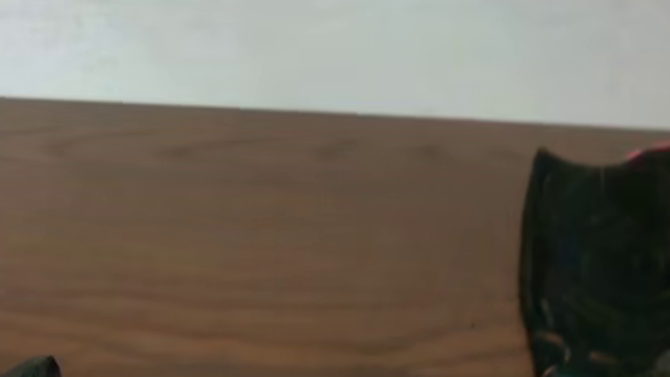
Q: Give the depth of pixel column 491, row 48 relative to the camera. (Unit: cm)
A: Looks like 56.2 cm.
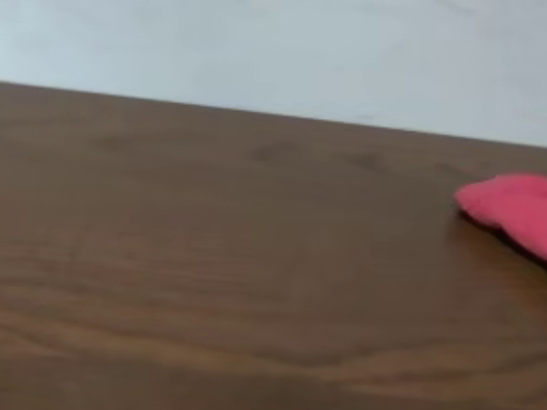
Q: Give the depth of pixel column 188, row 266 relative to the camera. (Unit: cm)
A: Looks like 39.0 cm.
